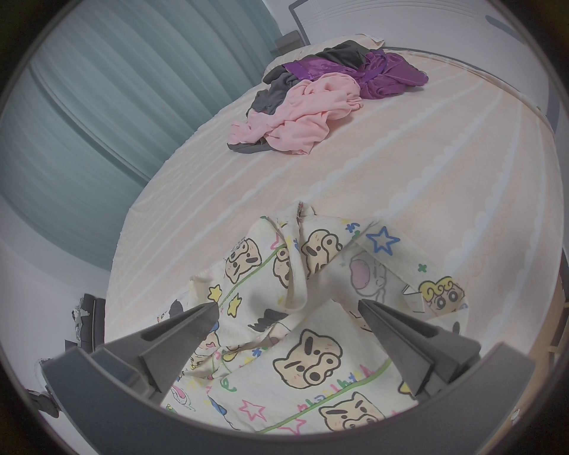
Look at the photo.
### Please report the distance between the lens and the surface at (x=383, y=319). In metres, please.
The surface at (x=383, y=319) sits about 0.062 metres away.

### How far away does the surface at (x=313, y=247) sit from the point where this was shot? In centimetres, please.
I'd say 13.7 centimetres.

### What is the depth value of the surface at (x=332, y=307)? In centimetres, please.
It's roughly 10.3 centimetres from the lens.

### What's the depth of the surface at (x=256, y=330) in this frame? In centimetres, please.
Maybe 11.4 centimetres.

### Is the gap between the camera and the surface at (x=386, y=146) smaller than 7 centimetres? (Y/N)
N.

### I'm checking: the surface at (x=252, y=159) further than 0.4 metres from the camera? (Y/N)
N.

